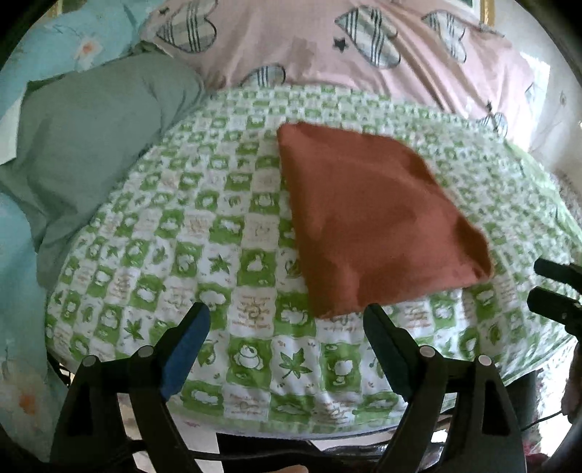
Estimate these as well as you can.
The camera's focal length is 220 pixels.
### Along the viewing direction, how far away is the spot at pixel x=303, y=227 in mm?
About 219 millimeters

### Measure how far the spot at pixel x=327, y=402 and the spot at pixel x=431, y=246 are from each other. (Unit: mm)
About 183 millimeters

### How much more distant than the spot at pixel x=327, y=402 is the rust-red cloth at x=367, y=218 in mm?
About 66 millimeters

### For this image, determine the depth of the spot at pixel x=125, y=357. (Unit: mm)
About 156 millimeters

